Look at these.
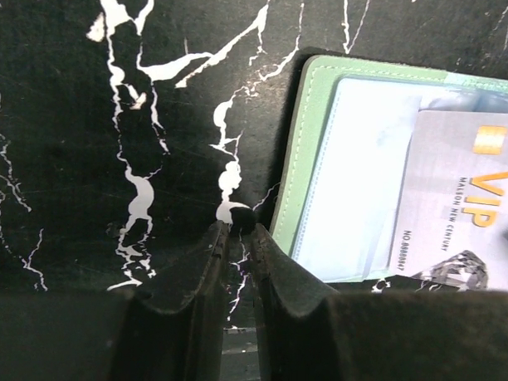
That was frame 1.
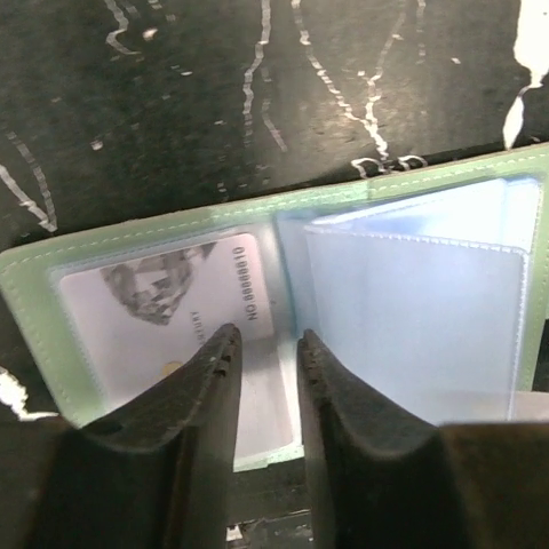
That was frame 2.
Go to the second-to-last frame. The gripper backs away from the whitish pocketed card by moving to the left.
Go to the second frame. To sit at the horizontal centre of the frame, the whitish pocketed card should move right.
